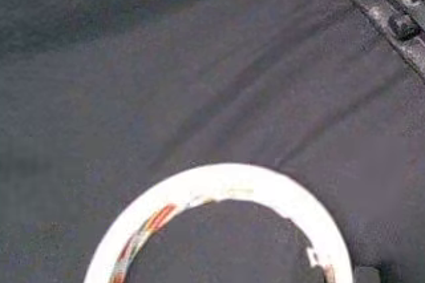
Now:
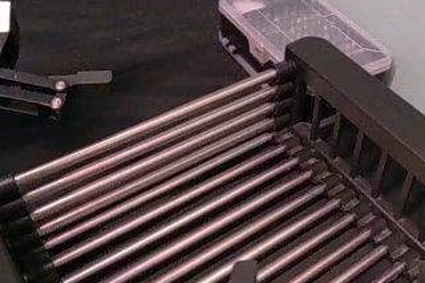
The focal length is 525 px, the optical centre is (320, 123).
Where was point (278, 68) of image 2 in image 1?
out of view
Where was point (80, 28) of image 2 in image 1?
out of view
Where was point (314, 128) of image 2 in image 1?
out of view
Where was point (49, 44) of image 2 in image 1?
out of view
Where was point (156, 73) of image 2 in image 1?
out of view
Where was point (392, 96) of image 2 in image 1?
out of view
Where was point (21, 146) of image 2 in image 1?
out of view
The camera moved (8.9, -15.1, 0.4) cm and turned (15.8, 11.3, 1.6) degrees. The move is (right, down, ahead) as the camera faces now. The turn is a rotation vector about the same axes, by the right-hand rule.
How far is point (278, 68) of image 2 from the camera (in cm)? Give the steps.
Same point in image 1: out of view, so can't triangulate
Depth ≈ 37.1 cm
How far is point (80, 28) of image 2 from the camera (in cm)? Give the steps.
Same point in image 1: out of view, so can't triangulate
Depth ≈ 52.0 cm
